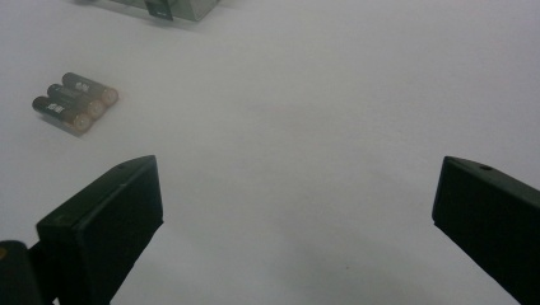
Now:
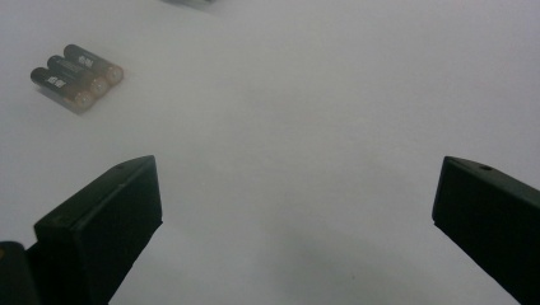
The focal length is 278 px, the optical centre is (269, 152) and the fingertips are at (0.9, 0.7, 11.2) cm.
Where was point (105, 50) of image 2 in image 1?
[101, 75]
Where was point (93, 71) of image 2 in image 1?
[89, 95]
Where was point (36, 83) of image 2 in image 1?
[38, 111]
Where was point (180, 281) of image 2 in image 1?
[183, 284]
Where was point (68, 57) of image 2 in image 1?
[66, 85]
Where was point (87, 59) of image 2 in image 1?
[83, 84]
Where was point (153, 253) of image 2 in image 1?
[156, 258]
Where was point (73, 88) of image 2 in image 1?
[71, 112]
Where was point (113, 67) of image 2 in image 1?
[108, 90]
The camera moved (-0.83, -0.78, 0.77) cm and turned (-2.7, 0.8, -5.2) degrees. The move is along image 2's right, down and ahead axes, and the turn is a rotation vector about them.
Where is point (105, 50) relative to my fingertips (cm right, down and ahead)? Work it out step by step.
In image 1: (101, 75)
Lens distortion: small
With the camera's turn undone = (101, 75) rotated by (2.7, -0.8, 5.2) degrees = (101, 44)
Shift in y = 44 - 50 = -6 px, too small to triangulate
Estimated depth ≈ 22.8 cm
Right of the camera ≈ -13.6 cm
Down from the camera ≈ -8.4 cm
From the fingertips = (right, down, depth) - fingertips = (-13.6, -8.4, 22.8) - (0.9, 0.7, 11.2) = (-14.5, -9.1, 11.6) cm
Would the fingertips close on that exact spot? no
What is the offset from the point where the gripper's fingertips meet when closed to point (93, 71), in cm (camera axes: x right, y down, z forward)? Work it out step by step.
In image 1: (89, 95)
Lens distortion: small
With the camera's turn undone = (89, 95) rotated by (2.7, -0.8, 5.2) degrees = (88, 64)
Shift in y = 64 - 71 = -7 px, too small to triangulate
Estimated depth ≈ 19.9 cm
Right of the camera = (x - centre x) × depth / focal length = (93 - 269) × 19.9 / 278 = -12.6 cm
Down from the camera = (y - centre y) × depth / focal length = (71 - 152) × 19.9 / 278 = -5.8 cm
From the fingertips = (right, down, depth) - fingertips = (-12.6, -5.8, 19.9) - (0.9, 0.7, 11.2) = (-13.5, -6.5, 8.7) cm
Would the fingertips close on that exact spot? no
